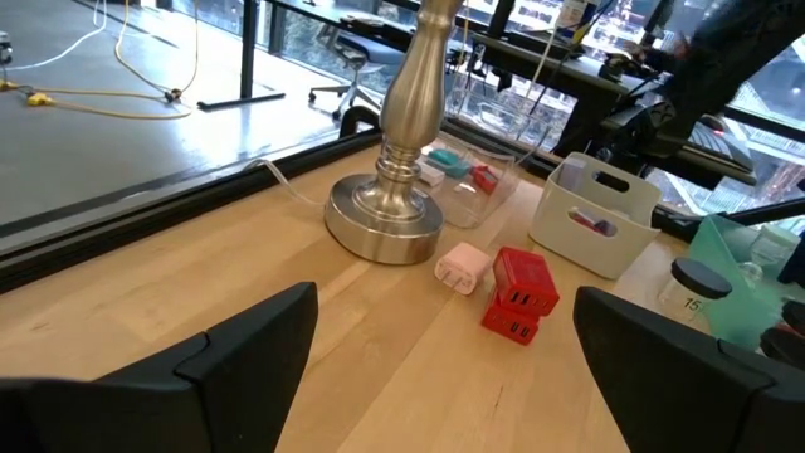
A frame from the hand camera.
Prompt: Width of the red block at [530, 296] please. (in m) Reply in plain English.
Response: It's about 0.057 m across.

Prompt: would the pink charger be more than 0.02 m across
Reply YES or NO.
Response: YES

